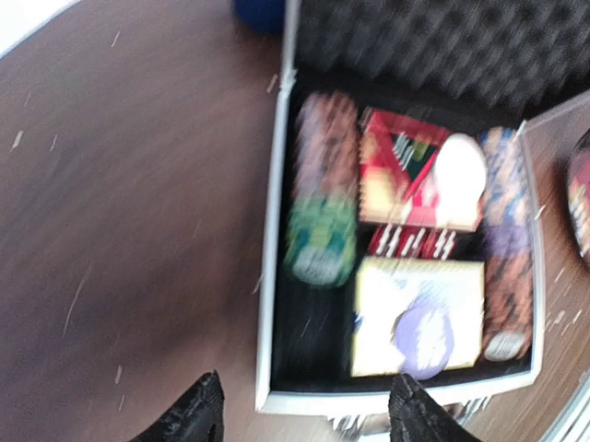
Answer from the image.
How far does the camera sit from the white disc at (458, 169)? About 7.6 inches
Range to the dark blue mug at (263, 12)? About 8.7 inches
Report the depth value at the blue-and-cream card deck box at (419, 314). About 6.9 inches
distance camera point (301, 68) About 7.4 inches
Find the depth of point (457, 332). About 7.0 inches
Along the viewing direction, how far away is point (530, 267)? About 6.9 inches
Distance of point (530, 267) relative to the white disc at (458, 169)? About 3.4 inches
